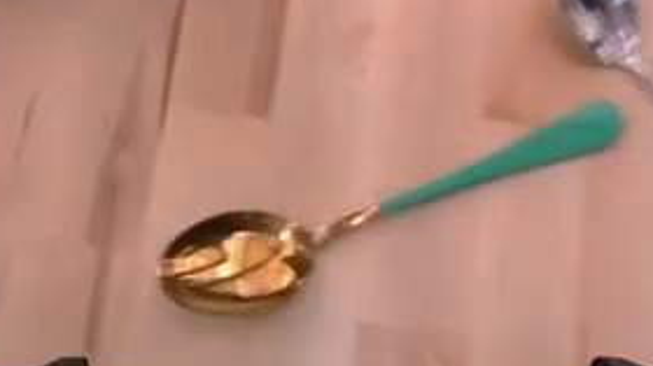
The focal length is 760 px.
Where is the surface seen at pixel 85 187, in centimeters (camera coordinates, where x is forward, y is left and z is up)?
(29.9, 9.8, -0.2)

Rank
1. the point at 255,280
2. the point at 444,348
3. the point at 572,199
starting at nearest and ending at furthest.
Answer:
1. the point at 255,280
2. the point at 444,348
3. the point at 572,199

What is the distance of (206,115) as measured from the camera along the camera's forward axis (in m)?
0.314

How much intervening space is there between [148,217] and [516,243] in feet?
0.485

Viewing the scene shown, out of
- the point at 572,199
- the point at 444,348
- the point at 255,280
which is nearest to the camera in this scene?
the point at 255,280

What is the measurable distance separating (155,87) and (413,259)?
0.128 m

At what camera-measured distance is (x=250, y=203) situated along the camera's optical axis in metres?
0.303

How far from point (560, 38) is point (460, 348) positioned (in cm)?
14.4

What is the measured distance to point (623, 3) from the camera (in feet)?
1.099

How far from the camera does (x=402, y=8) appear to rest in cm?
33.9

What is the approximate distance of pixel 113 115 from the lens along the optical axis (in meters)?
0.311

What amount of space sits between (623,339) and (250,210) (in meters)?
0.154

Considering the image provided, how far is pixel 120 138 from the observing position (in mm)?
308

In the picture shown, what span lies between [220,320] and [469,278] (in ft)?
0.327

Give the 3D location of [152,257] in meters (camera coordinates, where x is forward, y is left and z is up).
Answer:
(0.293, 0.069, -0.030)

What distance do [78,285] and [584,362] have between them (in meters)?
0.199

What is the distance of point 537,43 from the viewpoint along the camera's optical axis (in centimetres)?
33.9

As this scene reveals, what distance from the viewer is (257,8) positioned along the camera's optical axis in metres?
0.333

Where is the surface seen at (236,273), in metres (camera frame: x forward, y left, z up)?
(0.264, 0.032, -0.032)

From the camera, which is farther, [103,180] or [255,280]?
[103,180]

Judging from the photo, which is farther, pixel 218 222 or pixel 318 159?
pixel 318 159

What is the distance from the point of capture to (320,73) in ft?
1.068
